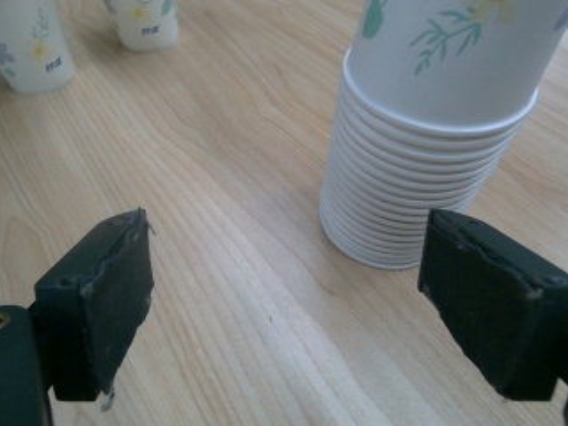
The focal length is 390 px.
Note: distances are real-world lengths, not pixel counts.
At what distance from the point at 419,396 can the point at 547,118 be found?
0.752 ft

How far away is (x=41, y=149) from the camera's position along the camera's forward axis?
10.07 inches

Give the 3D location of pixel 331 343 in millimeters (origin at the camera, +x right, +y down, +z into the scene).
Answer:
(22, 62, 184)

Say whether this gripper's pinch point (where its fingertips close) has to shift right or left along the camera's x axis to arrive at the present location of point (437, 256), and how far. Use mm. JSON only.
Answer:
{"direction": "right", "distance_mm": 36}

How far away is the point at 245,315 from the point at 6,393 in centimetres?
14.7

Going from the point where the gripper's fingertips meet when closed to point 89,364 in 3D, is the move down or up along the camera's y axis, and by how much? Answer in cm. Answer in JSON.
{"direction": "down", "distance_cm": 1.8}

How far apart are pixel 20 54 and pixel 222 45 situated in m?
0.16

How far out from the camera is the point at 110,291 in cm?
7.1

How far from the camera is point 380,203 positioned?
17.2cm

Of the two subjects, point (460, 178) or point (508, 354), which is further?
point (460, 178)

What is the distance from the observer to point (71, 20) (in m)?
0.36

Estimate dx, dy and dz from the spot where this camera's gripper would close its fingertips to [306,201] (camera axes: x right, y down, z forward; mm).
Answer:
(13, -15, 123)

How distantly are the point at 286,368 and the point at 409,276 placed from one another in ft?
0.27

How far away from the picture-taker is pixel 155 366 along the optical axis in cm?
17.3

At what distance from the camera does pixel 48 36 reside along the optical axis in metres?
0.27

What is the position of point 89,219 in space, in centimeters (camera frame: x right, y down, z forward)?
(-11.6, 0.4, 22.2)

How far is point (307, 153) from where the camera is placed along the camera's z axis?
10.25 inches

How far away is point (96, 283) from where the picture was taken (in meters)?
0.07

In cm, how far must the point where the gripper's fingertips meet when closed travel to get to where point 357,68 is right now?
7.6

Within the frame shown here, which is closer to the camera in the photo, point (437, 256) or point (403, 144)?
point (437, 256)

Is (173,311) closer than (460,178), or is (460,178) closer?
(460,178)

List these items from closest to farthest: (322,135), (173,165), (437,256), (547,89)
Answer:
(437,256) → (173,165) → (322,135) → (547,89)

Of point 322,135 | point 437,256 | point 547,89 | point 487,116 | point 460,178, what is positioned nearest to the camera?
point 437,256

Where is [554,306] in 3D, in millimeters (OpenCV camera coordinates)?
(45, 16, 68)

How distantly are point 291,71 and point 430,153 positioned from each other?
7.97 inches

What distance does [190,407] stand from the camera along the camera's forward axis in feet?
0.54

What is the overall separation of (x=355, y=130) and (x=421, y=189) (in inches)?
1.39
